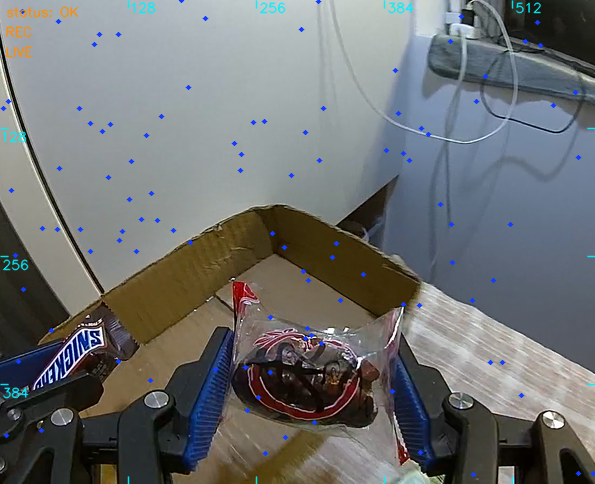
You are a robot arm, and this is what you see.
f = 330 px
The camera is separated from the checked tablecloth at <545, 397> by 189mm.
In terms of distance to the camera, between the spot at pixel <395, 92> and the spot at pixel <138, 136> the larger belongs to the spot at pixel <395, 92>.
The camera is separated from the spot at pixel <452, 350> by 238mm.
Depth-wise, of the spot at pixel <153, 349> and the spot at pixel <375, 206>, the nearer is the spot at pixel <153, 349>.
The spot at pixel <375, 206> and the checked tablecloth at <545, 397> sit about 624mm from each other.
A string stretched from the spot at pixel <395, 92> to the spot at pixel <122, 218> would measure 522mm.
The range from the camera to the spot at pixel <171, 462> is 61mm.
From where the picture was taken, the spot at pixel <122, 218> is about 277mm away.
